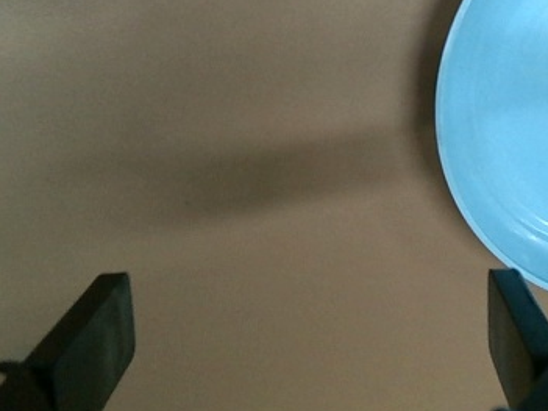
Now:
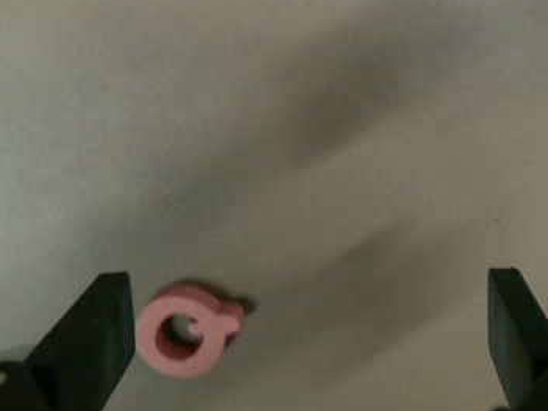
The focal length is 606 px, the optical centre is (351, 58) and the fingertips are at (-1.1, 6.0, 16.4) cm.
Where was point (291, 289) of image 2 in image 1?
[11, 195]
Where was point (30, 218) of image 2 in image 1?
out of view
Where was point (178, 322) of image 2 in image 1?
out of view
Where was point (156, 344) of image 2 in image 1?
out of view
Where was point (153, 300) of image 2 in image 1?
out of view
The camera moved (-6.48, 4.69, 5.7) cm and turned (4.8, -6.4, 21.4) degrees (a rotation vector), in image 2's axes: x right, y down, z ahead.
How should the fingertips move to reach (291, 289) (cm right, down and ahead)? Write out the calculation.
In image 1: (11, 195)
Lens distortion: small
With the camera's turn undone = (11, 195) rotated by (-4.8, 6.4, -21.4) degrees = (165, 342)
Shift in x = 165 - 291 = -126 px
Pixels from centre = 165 - 351 = -186 px
Depth = (focal length * move right - pixels from centre * move ahead) / shift = (606 * (-6.48) - (-186) * 5.7) / (-126) = (-3926.88 - (-1060.2)) / (-126) = -2866.68 / (-126) = 22.8 cm
Right of the camera = (x - centre x) * depth / focal length = (291 - 351) * 22.8 / 606 = -2.3 cm
Down from the camera = (y - centre y) * depth / focal length = (289 - 58) * 22.8 / 606 = 8.7 cm
Offset = (right, down, depth) - fingertips = (-2.3, 8.7, 22.8) - (-1.1, 6.0, 16.4) = (-1.2, 2.7, 6.4) cm
Is that point where the fingertips would close? no
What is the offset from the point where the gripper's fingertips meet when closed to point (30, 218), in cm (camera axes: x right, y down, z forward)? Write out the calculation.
In image 1: out of view, so can't triangulate
Estimated depth ≈ 21.7 cm
Right of the camera = (x - centre x) * depth / focal length = (30 - 351) * 21.7 / 606 = -11.5 cm
Down from the camera = (y - centre y) * depth / focal length = (218 - 58) * 21.7 / 606 = 5.7 cm
Offset = (right, down, depth) - fingertips = (-11.5, 5.7, 21.7) - (-1.1, 6.0, 16.4) = (-10.4, -0.3, 5.3) cm
Is that point where the fingertips would close? no
